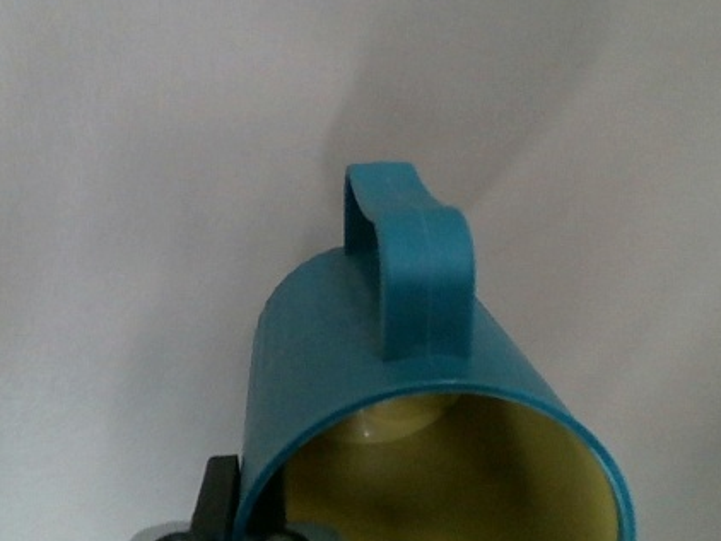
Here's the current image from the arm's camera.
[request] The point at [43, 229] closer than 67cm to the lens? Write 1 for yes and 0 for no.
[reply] 1
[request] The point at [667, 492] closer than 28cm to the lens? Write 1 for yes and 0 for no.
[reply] 0
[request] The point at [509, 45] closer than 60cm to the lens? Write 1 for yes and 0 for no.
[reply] 1
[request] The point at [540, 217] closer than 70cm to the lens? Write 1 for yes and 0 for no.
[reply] 1
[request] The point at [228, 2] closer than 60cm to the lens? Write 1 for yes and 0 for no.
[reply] 1
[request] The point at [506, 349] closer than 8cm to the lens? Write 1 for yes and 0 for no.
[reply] 0
